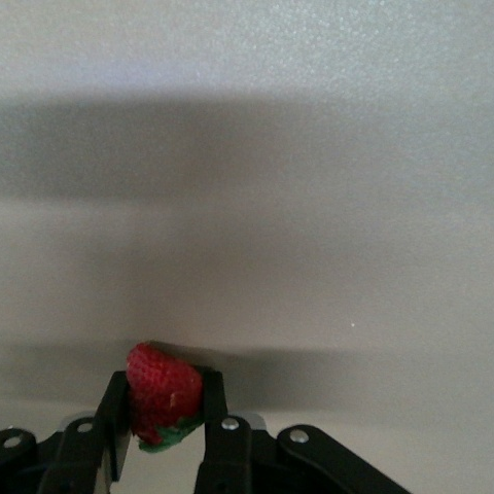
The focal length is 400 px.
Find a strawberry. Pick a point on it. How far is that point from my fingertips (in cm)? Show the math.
Where the fingertips would meet: pixel (167, 393), depth: about 16.4 cm
Strawberry: pixel (165, 385), depth: about 13.9 cm
Ahead = object depth - fingertip depth = 13.9 - 16.4 = -2.5 cm
Right of the fingertips: about 0.1 cm
Down from the fingertips: about -1.2 cm
Total distance = sqrt(ahead^2 + right^2 + down^2) = sqrt((-2.5)^2 + 0.1^2 + (-1.2)^2) = 2.8 cm
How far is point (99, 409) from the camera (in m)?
0.131
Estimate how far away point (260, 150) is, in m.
0.121
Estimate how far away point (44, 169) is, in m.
0.130
